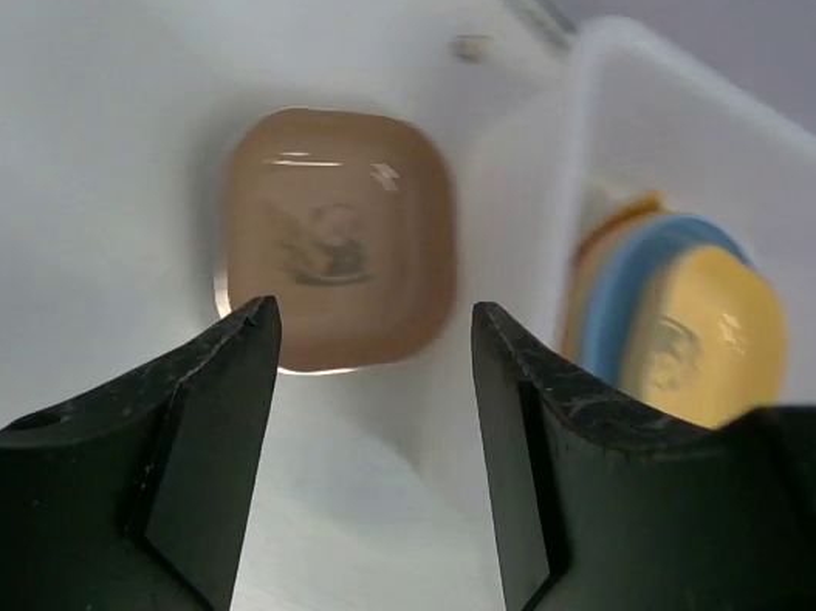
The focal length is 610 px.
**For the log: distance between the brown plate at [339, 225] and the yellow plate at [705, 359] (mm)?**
288

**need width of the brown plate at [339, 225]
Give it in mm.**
133

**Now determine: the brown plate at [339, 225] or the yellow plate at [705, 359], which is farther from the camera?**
yellow plate

